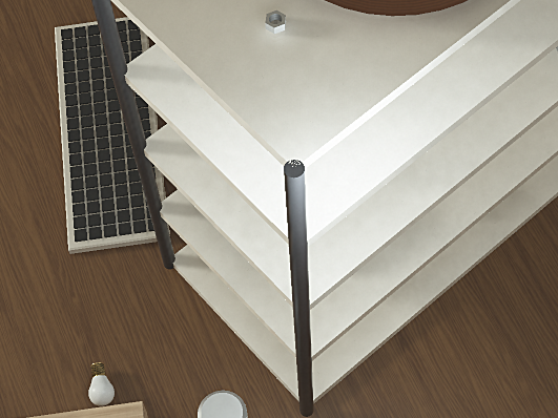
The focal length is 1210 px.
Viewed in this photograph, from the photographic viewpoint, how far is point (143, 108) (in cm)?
162.4

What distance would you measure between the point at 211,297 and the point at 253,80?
558mm

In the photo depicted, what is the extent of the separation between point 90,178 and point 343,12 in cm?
65.2

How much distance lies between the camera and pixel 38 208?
62.03 inches

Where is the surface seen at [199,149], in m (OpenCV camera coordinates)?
(-0.073, -0.055, 1.112)

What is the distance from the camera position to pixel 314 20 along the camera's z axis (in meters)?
1.006

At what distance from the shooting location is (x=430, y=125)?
111.4 centimetres

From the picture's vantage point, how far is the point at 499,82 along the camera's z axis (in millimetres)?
1134

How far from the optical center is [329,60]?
0.986m

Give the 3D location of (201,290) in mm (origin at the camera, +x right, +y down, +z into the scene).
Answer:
(-96, 101, 1497)

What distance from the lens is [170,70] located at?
115.5cm

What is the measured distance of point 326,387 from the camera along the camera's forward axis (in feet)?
4.695

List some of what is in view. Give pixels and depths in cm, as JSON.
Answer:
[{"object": "keyboard", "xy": [101, 142], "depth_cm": 160.1}, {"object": "bulb", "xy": [100, 385], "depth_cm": 142.3}, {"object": "nut", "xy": [275, 17], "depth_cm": 100.4}]

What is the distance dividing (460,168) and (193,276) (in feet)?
1.341

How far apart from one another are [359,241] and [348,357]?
275 mm
